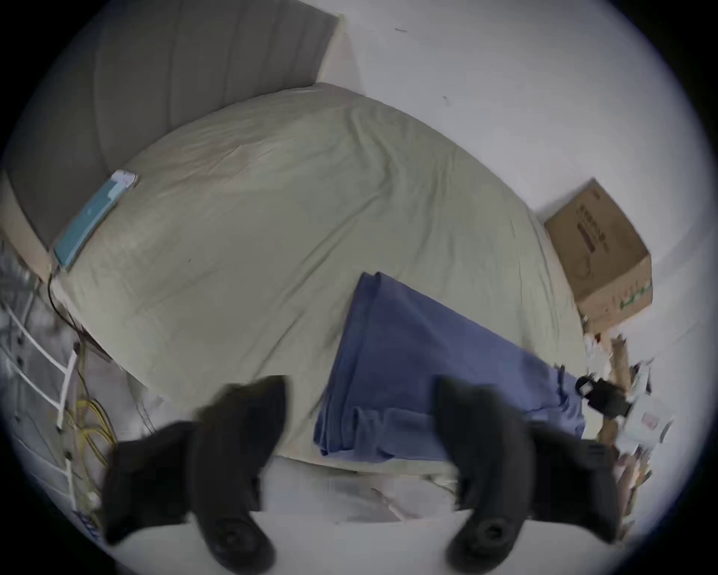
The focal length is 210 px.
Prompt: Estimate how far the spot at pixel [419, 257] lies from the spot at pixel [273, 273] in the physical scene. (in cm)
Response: 19.6 cm

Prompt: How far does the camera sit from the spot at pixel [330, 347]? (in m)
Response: 0.189 m

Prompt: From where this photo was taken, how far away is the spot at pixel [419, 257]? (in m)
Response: 0.292 m

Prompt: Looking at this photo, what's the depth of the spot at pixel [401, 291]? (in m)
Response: 0.244 m

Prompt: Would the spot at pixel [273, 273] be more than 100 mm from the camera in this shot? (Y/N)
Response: Y

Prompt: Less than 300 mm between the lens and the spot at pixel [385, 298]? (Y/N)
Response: Y

